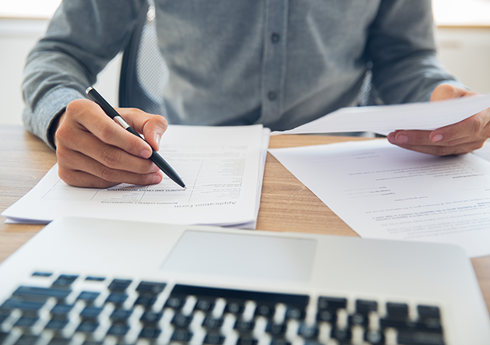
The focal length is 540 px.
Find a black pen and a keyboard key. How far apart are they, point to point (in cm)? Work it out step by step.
Black pen: at (131, 130), depth ≈ 50.9 cm
Keyboard key: at (242, 295), depth ≈ 34.3 cm
Gap across the image ≈ 15.9 cm
Depth gap = 50.9 - 34.3 = 16.6 cm
Distance = sqrt(gap across the image^2 + depth gap^2) = sqrt(15.9^2 + 16.6^2) = 23.0 cm
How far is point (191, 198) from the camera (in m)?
0.480
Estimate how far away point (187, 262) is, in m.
0.377
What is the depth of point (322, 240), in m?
0.405
